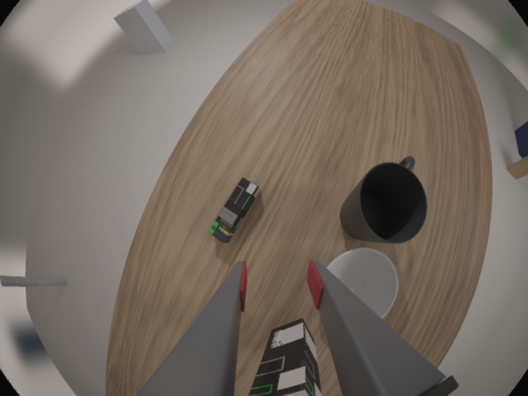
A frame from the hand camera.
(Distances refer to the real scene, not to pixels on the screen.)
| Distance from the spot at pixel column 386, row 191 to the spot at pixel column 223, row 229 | 207 mm |
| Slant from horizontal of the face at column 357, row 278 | 0° |
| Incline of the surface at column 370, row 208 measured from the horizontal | 0° |
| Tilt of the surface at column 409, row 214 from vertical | 2° |
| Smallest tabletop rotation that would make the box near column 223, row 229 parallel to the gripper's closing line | 58° |
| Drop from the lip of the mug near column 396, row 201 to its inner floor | 95 mm |
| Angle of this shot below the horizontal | 74° |
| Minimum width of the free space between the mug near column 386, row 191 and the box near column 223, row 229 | 108 mm |
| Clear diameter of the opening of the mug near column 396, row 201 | 70 mm |
